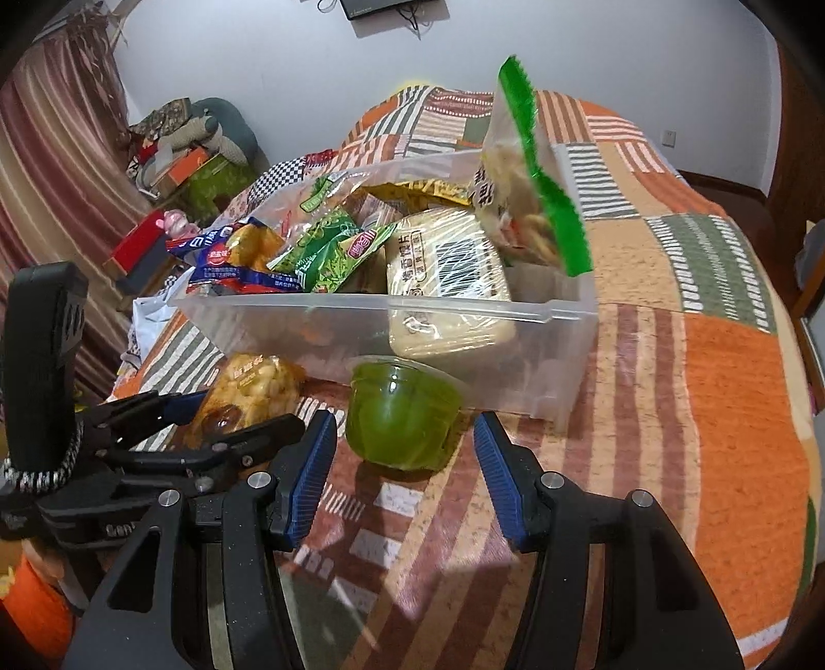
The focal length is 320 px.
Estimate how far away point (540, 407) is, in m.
0.126
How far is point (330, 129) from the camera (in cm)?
131.3
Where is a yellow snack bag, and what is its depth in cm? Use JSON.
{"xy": [253, 392], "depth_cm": 15.6}
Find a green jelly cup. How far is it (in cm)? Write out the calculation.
Position in the image: (402, 418)
Opposite edges: (393, 468), (418, 363)
Size in pixels = sqrt((418 - 393)**2 + (468 - 363)**2) = 108 px
True size ~ 4.4 cm
Distance = focal length * true size / size in pixels = 320 * 4.4 / 108 = 13.0 cm
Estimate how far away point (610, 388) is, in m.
0.136
